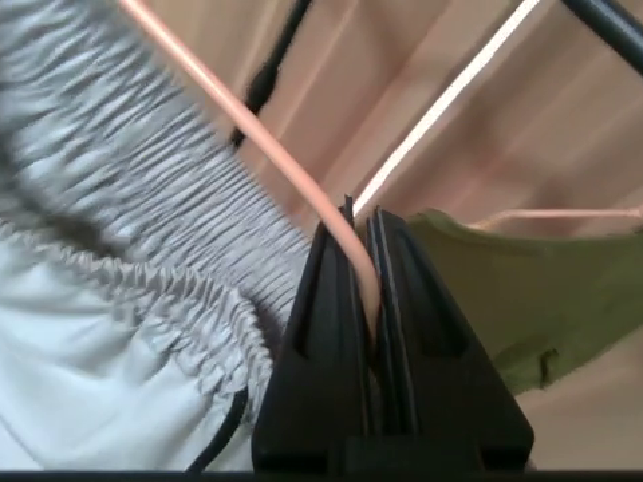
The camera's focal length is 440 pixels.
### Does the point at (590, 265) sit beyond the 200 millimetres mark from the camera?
yes

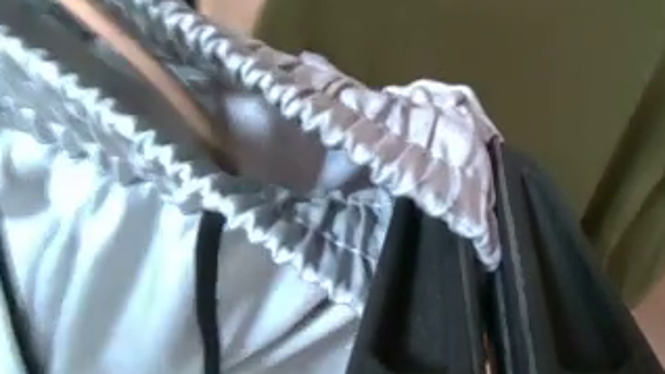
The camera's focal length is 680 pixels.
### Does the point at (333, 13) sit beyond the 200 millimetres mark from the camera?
yes

